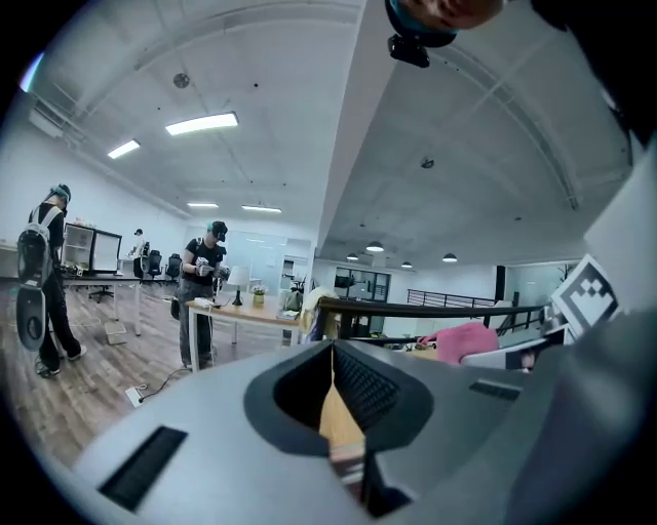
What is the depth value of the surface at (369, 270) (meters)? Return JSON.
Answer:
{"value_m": 6.644}
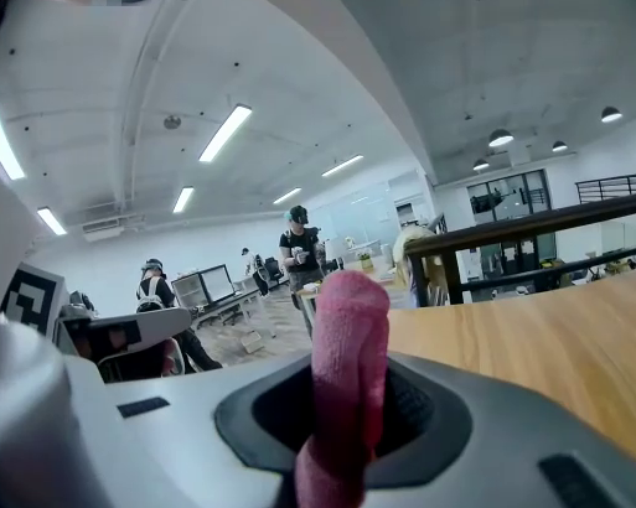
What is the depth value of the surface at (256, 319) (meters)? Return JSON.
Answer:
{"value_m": 3.698}
